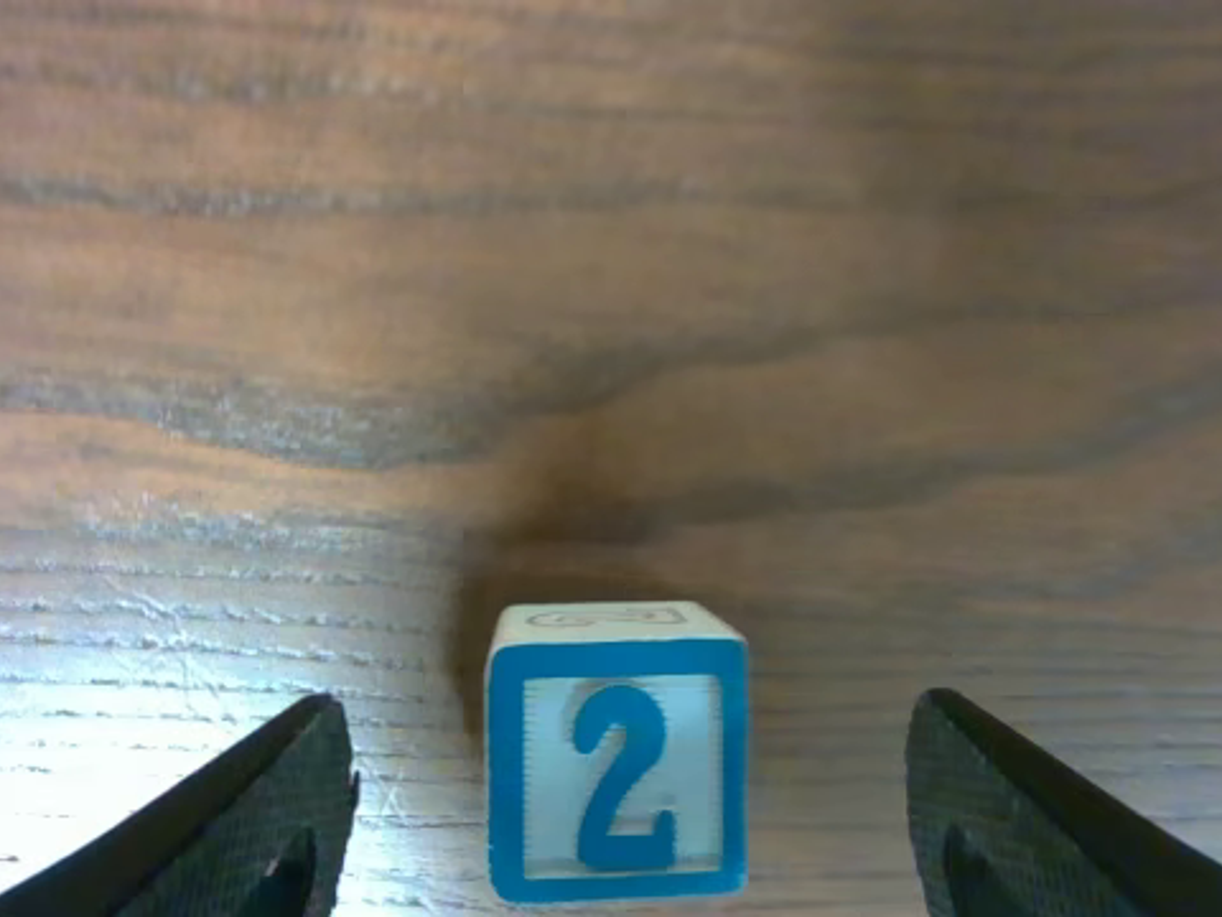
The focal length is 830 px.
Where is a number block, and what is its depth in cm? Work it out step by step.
Pixel: (617, 714)
Endpoints: (487, 755), (746, 749)
Span in pixels = sqrt((746 - 487)^2 + (755 - 749)^2) = 259 px
True span ≈ 2.9 cm
Depth = focal length * true span / span in pixels = 830 * 2.9 / 259 = 9.3 cm
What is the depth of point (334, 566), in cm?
12.0
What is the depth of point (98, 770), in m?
0.116
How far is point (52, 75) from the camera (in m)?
0.119
